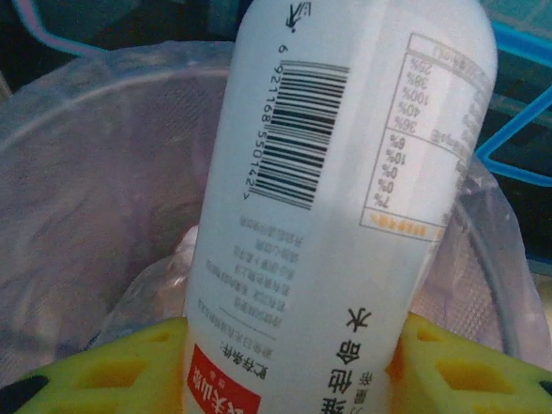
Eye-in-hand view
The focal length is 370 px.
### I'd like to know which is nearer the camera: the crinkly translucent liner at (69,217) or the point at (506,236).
point at (506,236)

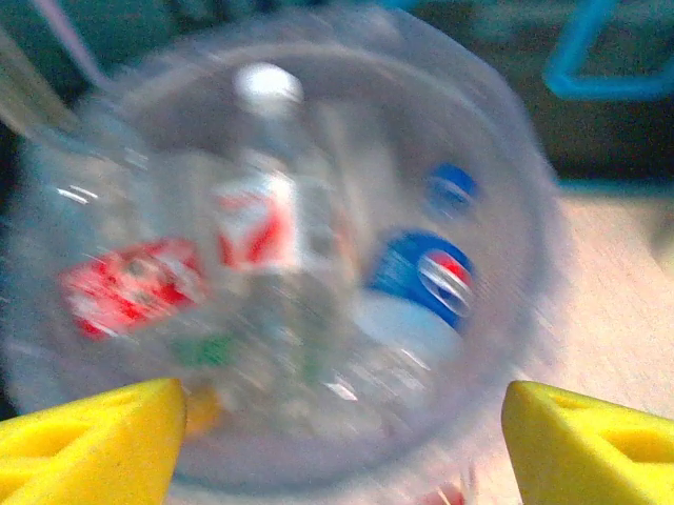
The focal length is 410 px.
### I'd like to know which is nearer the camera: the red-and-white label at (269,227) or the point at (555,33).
red-and-white label at (269,227)

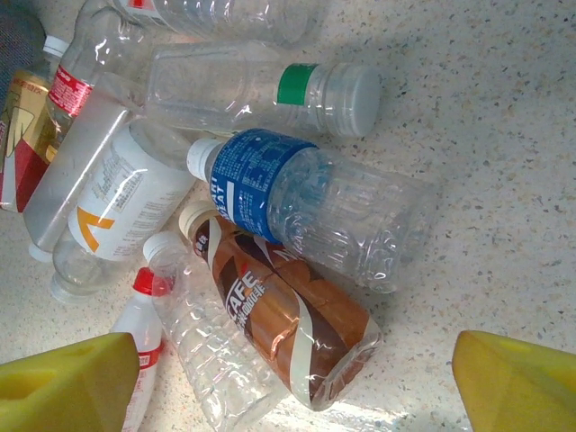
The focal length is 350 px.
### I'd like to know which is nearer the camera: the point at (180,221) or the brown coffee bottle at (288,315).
brown coffee bottle at (288,315)

